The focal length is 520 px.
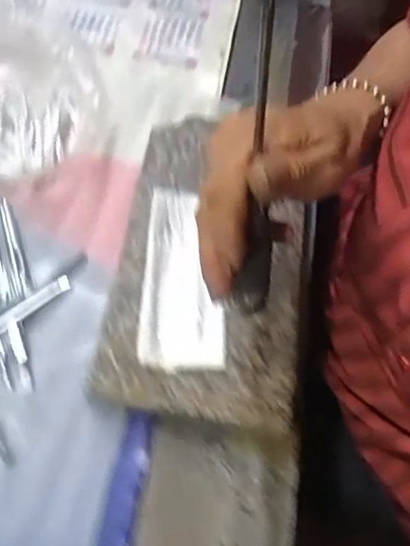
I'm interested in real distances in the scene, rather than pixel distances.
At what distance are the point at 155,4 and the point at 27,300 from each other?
350mm

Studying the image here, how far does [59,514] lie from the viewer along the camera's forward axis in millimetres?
319

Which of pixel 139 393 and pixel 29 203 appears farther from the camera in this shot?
pixel 29 203

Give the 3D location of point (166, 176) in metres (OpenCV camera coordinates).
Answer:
(-0.030, -0.075, 0.405)

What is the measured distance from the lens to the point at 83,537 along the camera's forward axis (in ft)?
1.036

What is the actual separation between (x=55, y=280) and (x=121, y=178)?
4.25 inches

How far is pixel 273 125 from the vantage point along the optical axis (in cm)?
24.6

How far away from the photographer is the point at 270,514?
0.336 meters

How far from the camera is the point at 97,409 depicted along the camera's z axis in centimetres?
35.0

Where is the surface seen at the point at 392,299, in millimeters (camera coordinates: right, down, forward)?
(107, 16, 303)

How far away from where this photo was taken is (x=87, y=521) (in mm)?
320

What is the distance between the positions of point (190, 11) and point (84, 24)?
0.108m

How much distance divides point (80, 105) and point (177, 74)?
103 millimetres

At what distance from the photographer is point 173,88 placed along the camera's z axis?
1.613 feet

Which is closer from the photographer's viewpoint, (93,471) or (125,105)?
(93,471)

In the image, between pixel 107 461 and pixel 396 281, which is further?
pixel 107 461

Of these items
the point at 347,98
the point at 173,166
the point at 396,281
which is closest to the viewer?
the point at 396,281

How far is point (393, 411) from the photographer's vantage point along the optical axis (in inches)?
16.04

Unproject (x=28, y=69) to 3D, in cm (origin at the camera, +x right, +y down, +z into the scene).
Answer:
(-15.4, -17.8, 44.9)

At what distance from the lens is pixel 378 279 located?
0.322 m

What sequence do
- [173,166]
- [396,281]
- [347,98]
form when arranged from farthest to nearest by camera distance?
[173,166], [347,98], [396,281]

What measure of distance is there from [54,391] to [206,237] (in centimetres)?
17.2

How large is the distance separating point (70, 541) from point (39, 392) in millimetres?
98
